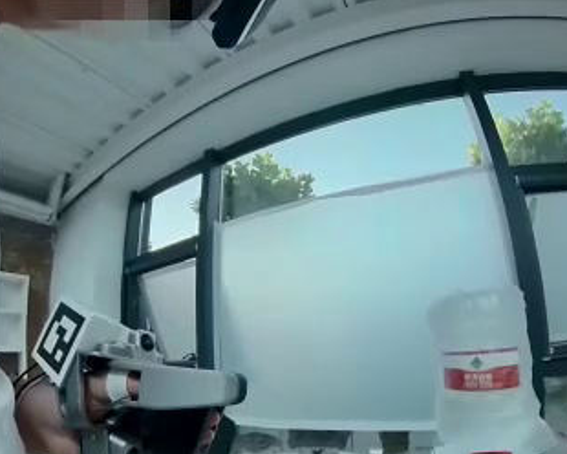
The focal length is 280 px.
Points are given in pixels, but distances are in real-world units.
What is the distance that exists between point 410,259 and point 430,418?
2.539 ft

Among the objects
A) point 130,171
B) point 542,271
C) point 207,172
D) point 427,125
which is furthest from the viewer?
point 130,171

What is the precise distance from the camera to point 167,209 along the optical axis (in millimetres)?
2304

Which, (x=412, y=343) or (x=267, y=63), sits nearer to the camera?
(x=412, y=343)

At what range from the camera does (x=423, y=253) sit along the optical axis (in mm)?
1224

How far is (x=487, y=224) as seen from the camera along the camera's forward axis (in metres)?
1.131

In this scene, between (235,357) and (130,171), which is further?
(130,171)

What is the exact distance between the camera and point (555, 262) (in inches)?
36.92

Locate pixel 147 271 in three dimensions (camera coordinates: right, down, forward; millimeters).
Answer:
(-1096, 311, 2120)

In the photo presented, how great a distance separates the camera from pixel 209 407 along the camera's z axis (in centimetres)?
17.4

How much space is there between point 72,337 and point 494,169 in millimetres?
1531

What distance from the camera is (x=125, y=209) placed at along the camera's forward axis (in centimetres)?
239.1

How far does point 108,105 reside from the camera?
1.966 metres

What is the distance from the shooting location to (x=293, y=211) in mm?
1665

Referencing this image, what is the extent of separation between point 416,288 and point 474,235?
0.383 meters

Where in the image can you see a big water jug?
(485, 379)

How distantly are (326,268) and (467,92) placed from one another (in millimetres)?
1247

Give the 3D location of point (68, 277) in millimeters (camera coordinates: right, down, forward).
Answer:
(-1929, 325, 2171)
